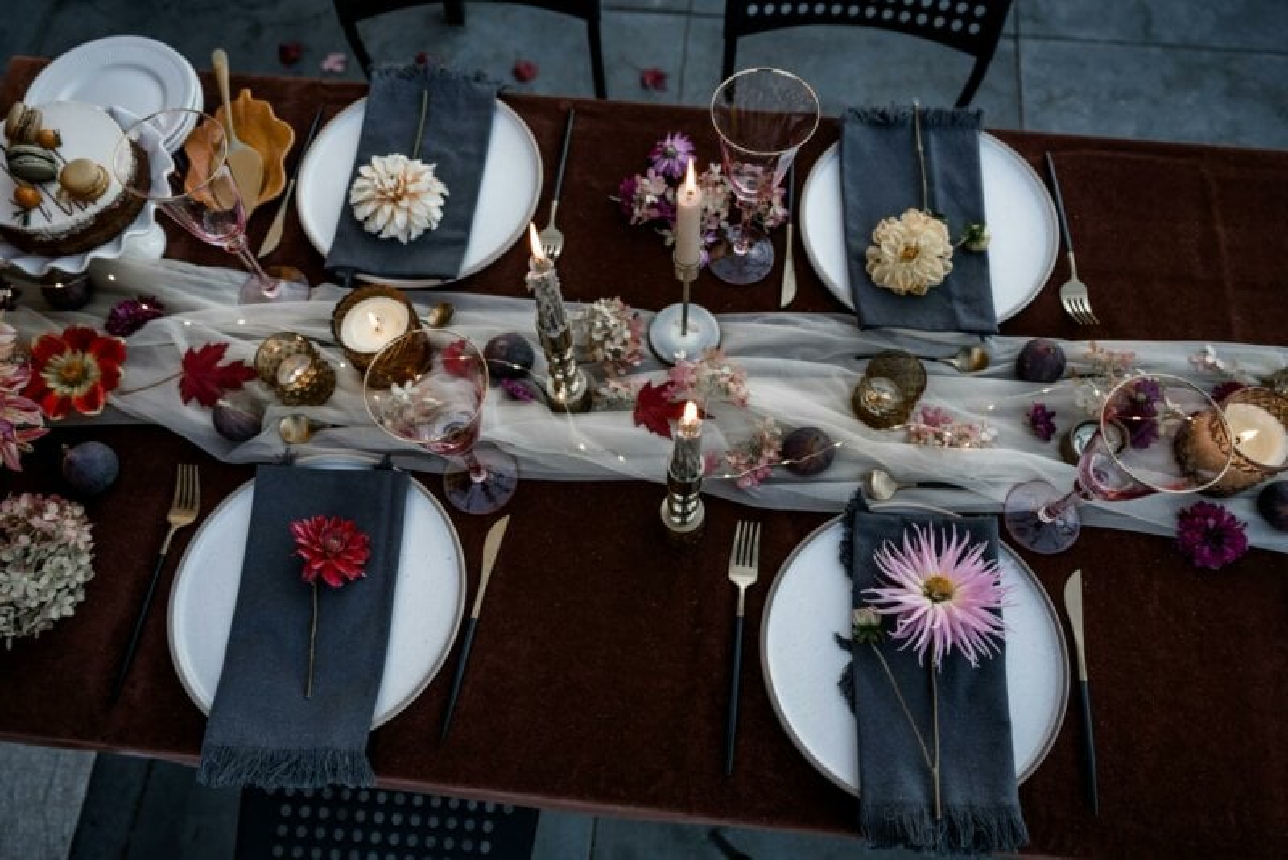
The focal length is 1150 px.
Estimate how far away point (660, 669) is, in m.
0.957
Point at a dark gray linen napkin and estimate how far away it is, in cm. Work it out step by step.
Position in the image: (280, 636)
Endpoints: (274, 785), (342, 472)
Size in pixels = √((342 − 274)² + (785 − 472)²) = 320 px
Physical size ≈ 26.2 cm
Distance = focal length × physical size / size in pixels = 1150 × 26.2 / 320 = 94.2 cm
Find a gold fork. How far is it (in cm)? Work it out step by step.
Position in the image: (741, 578)
Endpoints: (728, 775), (744, 520)
Size in pixels = √((744 − 728)² + (775 − 520)²) = 256 px
Physical size ≈ 21.7 cm
Distance = focal length × physical size / size in pixels = 1150 × 21.7 / 256 = 97.5 cm
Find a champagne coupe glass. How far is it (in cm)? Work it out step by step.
Position in the image: (1124, 459)
Endpoints: (1011, 535), (1211, 400)
Size in pixels = √((1211 − 1011)² + (535 − 400)²) = 241 px
Physical size ≈ 19.5 cm
Distance = focal length × physical size / size in pixels = 1150 × 19.5 / 241 = 93.0 cm
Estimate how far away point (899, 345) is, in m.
1.057
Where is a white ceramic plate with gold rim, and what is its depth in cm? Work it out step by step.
Position in the image: (821, 659)
Endpoints: (760, 643), (1066, 675)
Size in pixels = √((1066 − 760)² + (675 − 643)²) = 308 px
Physical size ≈ 25.1 cm
Distance = focal length × physical size / size in pixels = 1150 × 25.1 / 308 = 93.7 cm
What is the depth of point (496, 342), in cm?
103.3
